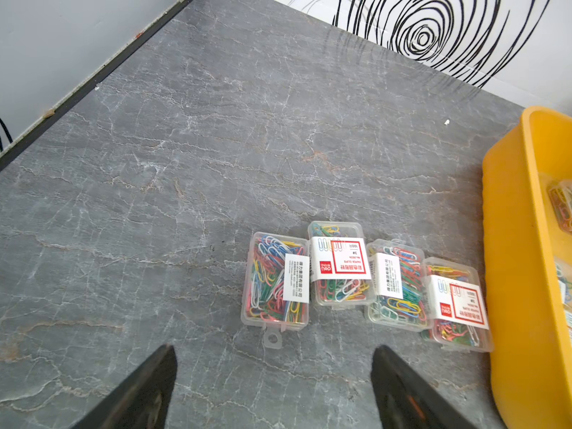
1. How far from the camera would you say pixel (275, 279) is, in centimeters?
19.0 centimeters
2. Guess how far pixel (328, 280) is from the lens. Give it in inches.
7.8 inches
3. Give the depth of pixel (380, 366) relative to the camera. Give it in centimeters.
8.8 centimeters
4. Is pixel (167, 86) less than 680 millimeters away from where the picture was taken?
yes
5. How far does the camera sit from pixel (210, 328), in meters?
0.185 meters
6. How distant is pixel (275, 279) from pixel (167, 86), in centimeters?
25.5 centimeters
